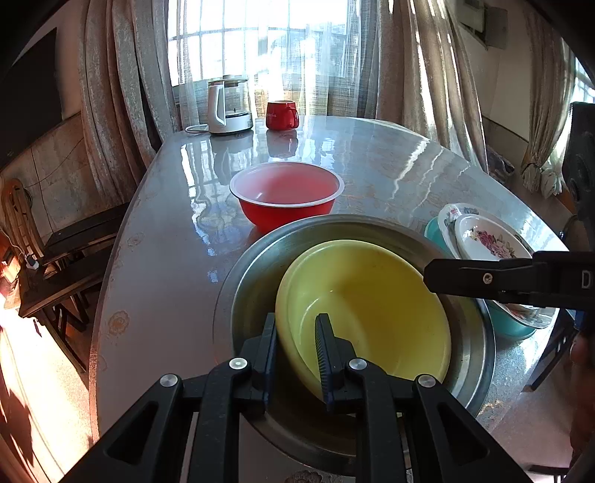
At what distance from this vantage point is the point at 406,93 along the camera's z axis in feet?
2.781

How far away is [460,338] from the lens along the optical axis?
11.5cm

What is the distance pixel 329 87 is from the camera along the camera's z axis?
0.935m

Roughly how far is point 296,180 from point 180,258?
162 mm

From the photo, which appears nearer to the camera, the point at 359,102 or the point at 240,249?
the point at 240,249

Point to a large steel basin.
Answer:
(257,268)

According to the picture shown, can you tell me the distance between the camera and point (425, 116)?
0.837 meters

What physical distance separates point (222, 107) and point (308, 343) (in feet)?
1.966

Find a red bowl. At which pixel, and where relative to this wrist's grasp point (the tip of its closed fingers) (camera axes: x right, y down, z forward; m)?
(286,193), offset (-0.010, -0.116, 0.142)

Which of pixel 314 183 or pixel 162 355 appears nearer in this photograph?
pixel 162 355

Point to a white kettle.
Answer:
(227, 106)

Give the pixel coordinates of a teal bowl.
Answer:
(509, 326)

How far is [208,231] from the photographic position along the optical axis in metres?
0.248

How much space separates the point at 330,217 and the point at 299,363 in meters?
0.116

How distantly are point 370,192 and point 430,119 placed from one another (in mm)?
998

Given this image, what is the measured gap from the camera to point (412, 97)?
2.714 feet

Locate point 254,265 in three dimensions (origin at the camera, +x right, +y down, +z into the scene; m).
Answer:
(-0.025, 0.004, 0.140)

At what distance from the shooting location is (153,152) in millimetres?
764

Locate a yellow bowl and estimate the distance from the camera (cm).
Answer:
(372,308), 15.2 cm

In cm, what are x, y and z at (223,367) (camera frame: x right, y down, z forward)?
(-2.6, 3.9, 7.3)

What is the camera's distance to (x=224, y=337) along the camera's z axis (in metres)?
0.106

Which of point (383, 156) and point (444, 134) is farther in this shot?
point (444, 134)

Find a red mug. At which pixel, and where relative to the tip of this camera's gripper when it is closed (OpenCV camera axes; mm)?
[282,115], offset (-35, -426, 400)
